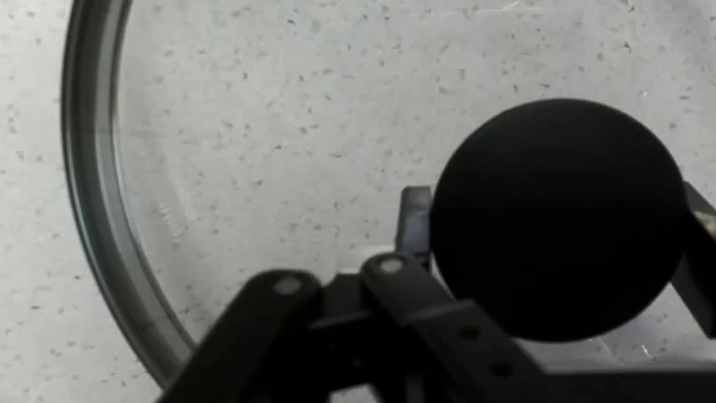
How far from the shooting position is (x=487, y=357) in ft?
0.290

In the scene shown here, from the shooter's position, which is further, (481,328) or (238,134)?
(238,134)

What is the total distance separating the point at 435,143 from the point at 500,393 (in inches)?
6.88

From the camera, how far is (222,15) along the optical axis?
0.237 metres

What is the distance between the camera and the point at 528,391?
81 millimetres

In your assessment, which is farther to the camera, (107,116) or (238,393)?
(107,116)

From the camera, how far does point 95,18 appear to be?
0.649ft

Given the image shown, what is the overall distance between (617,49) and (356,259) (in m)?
0.131

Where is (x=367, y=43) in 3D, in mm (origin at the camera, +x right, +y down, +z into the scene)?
(4, -58, 236)

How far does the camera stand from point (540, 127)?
0.141 m

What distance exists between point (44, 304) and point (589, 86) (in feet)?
0.778

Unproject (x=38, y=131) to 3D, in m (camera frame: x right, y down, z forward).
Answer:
(-0.119, -0.027, 0.259)

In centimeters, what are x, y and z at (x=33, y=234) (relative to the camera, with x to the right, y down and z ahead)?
(-12.8, 1.2, 27.5)

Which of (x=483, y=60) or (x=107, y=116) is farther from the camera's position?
(x=483, y=60)

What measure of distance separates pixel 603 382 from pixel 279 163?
183 millimetres

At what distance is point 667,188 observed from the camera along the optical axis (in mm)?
139

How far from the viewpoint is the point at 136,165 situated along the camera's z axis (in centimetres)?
26.1

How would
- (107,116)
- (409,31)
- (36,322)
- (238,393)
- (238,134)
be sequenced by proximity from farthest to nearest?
1. (36,322)
2. (238,134)
3. (409,31)
4. (107,116)
5. (238,393)

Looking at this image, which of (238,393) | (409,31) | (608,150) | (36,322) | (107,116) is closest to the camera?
(238,393)

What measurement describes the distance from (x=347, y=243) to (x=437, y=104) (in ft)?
0.223

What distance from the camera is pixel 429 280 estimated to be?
4.63 inches

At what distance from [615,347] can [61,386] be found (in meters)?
0.241

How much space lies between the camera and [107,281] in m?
0.220
